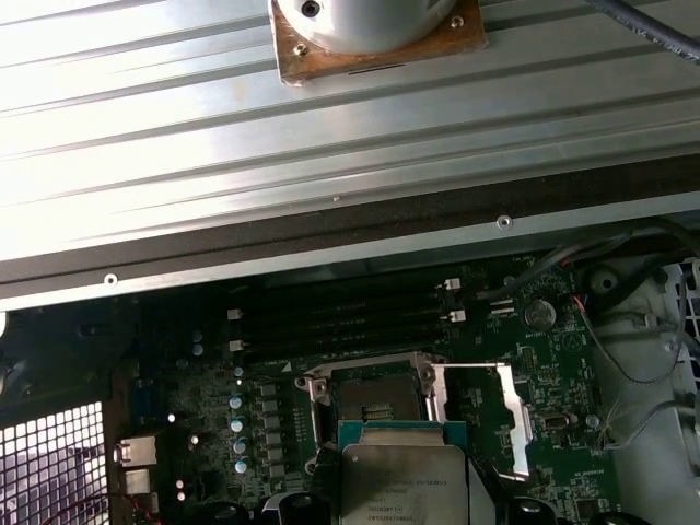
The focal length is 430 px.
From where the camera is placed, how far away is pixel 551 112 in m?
0.32

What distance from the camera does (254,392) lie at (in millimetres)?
290

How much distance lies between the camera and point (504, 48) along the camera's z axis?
13.00 inches

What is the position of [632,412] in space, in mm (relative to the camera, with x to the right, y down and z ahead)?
(188, 97, 284)

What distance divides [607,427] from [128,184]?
381mm

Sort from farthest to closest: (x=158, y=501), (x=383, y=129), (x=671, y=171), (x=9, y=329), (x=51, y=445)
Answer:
(x=383, y=129), (x=158, y=501), (x=51, y=445), (x=9, y=329), (x=671, y=171)

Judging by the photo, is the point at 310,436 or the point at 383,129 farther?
the point at 383,129

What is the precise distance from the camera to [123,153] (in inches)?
13.53

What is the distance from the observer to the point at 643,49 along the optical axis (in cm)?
32.2

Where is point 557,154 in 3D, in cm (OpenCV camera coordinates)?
(15.2, -8.3, 31.6)

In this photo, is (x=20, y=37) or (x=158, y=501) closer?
(x=158, y=501)

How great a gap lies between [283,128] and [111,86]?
0.496ft

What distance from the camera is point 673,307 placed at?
0.28m

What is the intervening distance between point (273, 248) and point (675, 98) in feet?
1.10

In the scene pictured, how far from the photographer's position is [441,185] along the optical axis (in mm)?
321

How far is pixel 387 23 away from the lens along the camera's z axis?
301 mm

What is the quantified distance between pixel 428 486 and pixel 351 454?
27mm

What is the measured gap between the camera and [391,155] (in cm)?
32.6

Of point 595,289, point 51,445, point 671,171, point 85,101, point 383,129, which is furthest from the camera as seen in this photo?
point 85,101

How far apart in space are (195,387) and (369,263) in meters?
0.15

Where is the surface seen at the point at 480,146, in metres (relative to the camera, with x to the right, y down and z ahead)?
(0.097, -0.091, 0.322)

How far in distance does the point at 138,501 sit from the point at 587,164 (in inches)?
14.99
